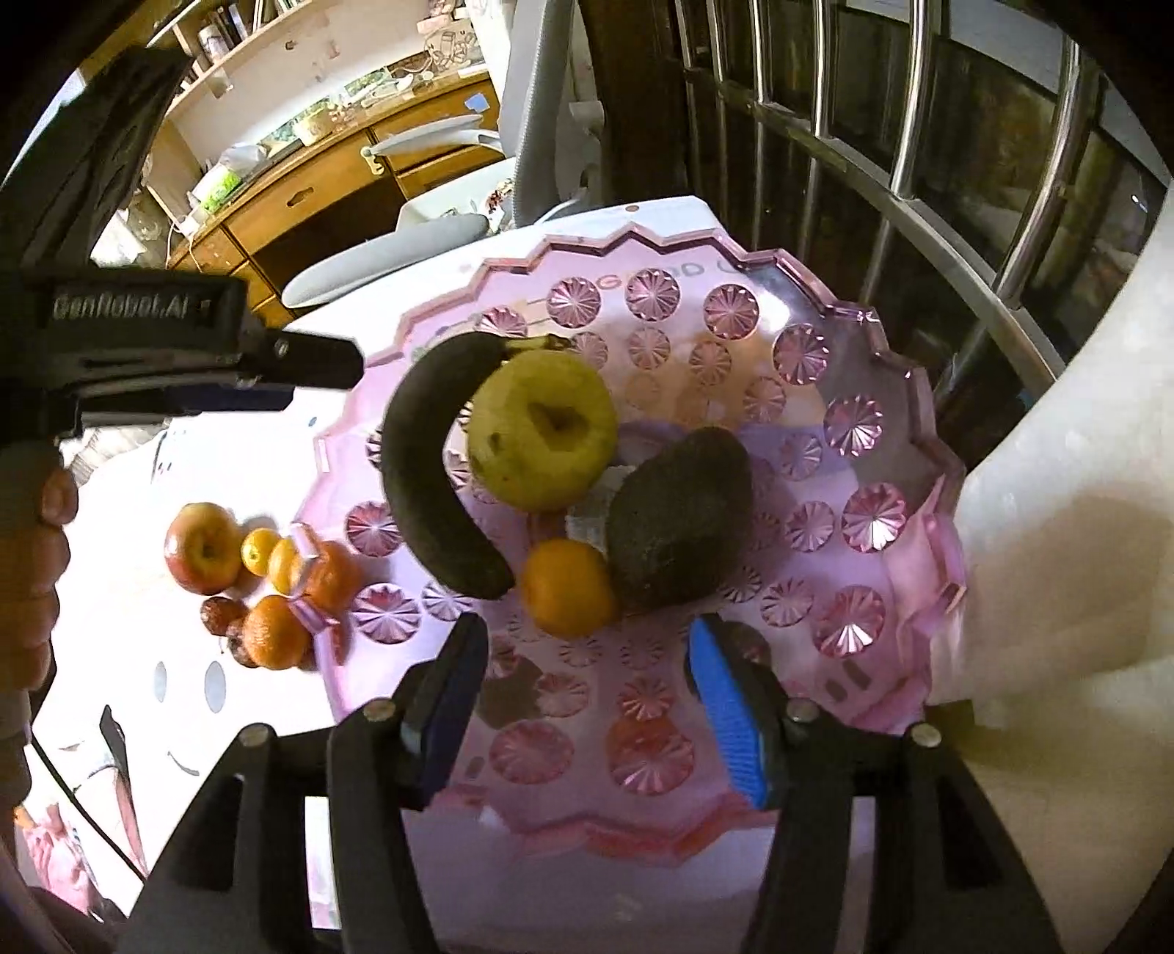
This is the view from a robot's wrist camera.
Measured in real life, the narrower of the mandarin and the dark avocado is the mandarin.
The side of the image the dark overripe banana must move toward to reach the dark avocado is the right.
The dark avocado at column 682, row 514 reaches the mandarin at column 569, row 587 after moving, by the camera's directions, 0.041 meters left, 0.028 meters down and 0.013 meters forward.
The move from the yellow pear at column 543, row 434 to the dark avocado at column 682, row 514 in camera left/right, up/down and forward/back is 0.052 meters right, 0.032 meters down and 0.024 meters back.
